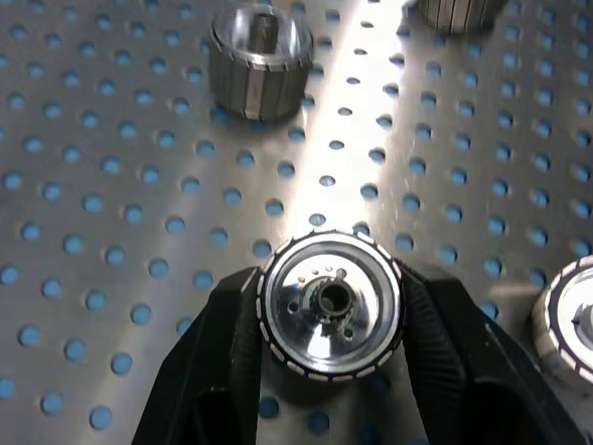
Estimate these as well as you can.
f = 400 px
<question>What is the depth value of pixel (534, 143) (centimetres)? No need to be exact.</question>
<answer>About 15 cm.</answer>
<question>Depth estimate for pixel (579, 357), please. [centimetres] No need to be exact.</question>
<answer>The camera is 11 cm from pixel (579, 357).</answer>
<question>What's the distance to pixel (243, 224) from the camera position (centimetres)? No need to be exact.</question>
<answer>Depth: 13 cm.</answer>
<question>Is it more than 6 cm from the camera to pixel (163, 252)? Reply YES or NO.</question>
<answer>YES</answer>
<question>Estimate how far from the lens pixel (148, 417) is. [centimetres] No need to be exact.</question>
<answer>That's 6 cm.</answer>
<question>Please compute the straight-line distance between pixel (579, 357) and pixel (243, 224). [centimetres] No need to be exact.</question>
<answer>I'd say 10 cm.</answer>
